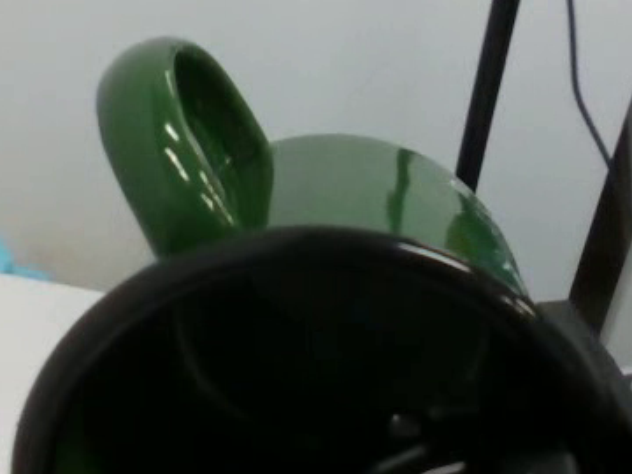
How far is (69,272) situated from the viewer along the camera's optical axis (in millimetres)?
1120

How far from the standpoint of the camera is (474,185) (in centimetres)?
75.3

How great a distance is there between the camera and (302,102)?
0.988 m

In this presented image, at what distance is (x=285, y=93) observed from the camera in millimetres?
983

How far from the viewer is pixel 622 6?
0.878 meters

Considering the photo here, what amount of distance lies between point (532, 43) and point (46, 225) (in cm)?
51.8

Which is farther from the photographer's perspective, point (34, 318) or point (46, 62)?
point (46, 62)

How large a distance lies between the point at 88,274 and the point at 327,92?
33.4 centimetres

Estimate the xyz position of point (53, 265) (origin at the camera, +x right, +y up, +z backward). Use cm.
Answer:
(-27.1, -3.0, -111.6)

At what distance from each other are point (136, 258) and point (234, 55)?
0.259 m

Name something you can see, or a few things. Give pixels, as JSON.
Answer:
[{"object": "green mug", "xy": [315, 399]}]

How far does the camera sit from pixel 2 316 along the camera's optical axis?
2.071 ft

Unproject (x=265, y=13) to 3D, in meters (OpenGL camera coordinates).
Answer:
(-0.044, 0.196, -0.934)

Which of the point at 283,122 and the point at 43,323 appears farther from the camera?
the point at 283,122

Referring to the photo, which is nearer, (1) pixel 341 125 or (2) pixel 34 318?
(2) pixel 34 318

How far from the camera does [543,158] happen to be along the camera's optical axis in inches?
38.86

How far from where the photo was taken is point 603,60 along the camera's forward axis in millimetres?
914

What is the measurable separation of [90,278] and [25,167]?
13.8 centimetres
